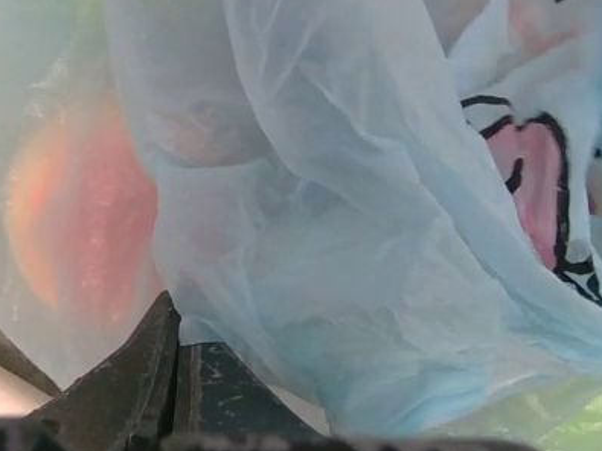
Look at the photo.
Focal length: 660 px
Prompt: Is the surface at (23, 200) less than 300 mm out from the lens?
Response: Yes.

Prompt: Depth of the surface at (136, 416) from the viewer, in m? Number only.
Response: 0.078

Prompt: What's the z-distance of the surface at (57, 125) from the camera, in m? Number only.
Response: 0.193

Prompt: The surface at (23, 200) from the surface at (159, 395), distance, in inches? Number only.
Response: 5.2

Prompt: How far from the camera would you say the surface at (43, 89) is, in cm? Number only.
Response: 19.3

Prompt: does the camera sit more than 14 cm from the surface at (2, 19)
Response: Yes.

